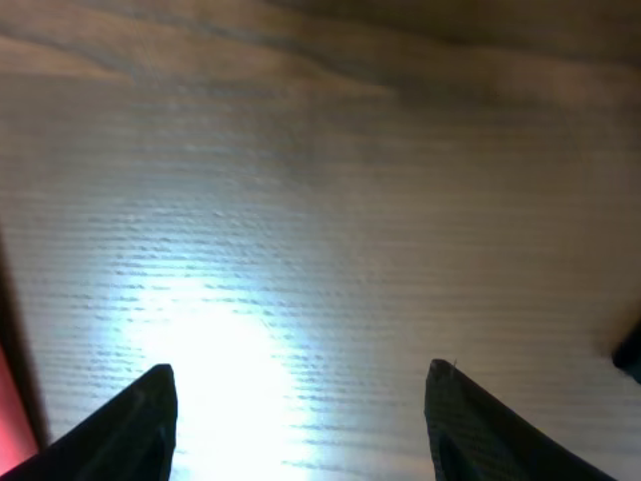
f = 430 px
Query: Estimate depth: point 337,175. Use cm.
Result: 17.4 centimetres
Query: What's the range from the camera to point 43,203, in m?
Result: 0.166 metres
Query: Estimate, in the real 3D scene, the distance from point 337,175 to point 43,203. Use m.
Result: 0.118 metres
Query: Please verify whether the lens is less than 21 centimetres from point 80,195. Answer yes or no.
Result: Yes
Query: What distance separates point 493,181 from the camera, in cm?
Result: 18.1 centimetres
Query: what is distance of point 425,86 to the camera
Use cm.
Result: 16.9 centimetres
